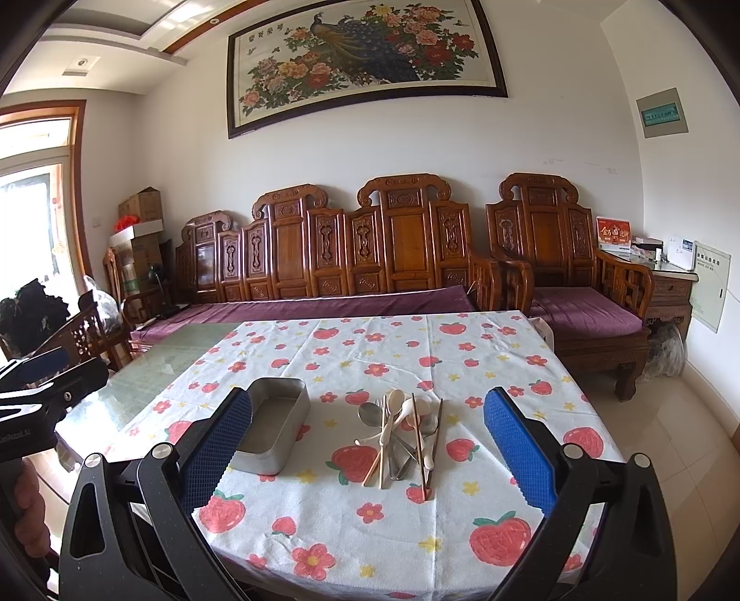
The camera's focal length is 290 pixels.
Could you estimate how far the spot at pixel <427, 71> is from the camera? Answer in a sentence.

The photo places the spot at pixel <427, 71> at a depth of 118.9 cm.

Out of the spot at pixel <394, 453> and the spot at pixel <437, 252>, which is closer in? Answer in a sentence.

In the comparison between the spot at pixel <394, 453> and the spot at pixel <437, 252>, the closer to the camera is the spot at pixel <394, 453>.

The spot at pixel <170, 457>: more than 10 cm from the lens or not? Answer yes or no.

No.

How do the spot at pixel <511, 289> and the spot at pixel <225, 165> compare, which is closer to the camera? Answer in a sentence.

Of the spot at pixel <511, 289> and the spot at pixel <225, 165>, the shallower in depth is the spot at pixel <511, 289>.

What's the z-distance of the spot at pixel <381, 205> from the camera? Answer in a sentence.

The spot at pixel <381, 205> sits 150.3 cm from the camera.

